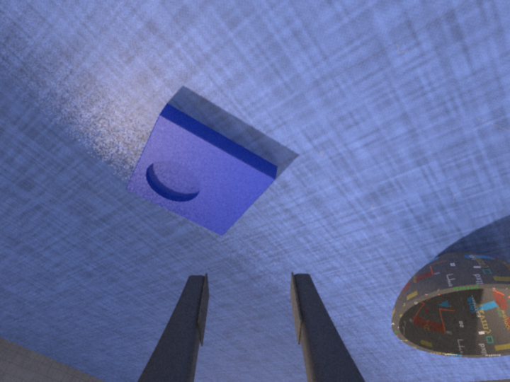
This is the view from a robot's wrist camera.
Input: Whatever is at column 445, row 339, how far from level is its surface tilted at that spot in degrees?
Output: 69
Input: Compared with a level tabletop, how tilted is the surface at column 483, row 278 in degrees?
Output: 79
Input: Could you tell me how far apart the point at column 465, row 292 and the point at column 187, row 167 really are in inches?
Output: 9
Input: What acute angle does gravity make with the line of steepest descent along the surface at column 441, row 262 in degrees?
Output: 40
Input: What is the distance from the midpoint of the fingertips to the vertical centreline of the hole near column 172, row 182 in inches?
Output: 3
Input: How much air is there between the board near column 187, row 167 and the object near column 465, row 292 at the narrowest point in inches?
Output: 5
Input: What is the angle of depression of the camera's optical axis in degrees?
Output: 45
